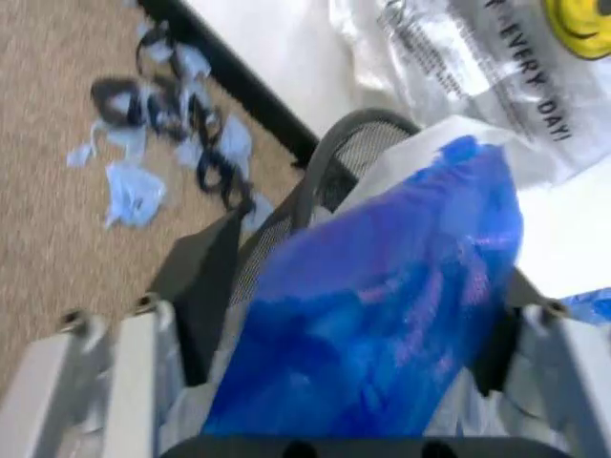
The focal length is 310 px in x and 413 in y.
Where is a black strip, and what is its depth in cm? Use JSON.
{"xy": [230, 72], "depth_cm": 44.9}
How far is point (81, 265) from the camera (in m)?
0.311
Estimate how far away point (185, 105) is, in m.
0.416
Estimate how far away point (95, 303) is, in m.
0.310
